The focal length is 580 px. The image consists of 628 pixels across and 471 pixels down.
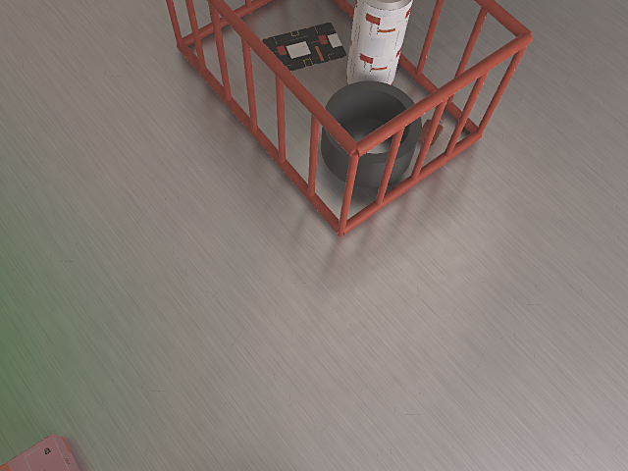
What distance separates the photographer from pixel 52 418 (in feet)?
1.625

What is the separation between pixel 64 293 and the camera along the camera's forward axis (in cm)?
54.1

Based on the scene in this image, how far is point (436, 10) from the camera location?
559 millimetres

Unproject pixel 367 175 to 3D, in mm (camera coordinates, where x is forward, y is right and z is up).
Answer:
(574, 53, 60)

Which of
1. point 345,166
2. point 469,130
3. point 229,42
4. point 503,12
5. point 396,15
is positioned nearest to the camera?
point 503,12

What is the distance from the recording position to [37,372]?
1.676 ft

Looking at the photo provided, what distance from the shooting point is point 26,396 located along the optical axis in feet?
1.647

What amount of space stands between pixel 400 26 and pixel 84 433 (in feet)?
1.520

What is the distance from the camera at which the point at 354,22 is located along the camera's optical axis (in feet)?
1.857

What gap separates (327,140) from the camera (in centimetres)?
57.0

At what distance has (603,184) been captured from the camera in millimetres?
608

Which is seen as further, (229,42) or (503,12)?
(229,42)

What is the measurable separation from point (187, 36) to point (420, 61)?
26.2 centimetres

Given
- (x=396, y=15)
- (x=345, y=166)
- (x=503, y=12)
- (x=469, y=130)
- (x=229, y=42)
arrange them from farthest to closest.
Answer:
(x=229, y=42), (x=469, y=130), (x=345, y=166), (x=396, y=15), (x=503, y=12)

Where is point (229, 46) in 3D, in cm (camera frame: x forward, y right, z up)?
(66.8, -9.8, 21.8)

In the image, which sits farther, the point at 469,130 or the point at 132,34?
the point at 132,34

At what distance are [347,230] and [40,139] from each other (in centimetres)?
33.6

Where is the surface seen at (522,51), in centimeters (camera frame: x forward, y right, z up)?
(50.1, 18.0, 15.9)

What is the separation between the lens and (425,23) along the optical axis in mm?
692

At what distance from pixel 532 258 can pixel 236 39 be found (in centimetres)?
40.6

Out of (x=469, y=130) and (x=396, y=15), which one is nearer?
(x=396, y=15)

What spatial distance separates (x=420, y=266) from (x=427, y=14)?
32.7 cm

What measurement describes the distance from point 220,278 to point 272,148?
0.479 ft
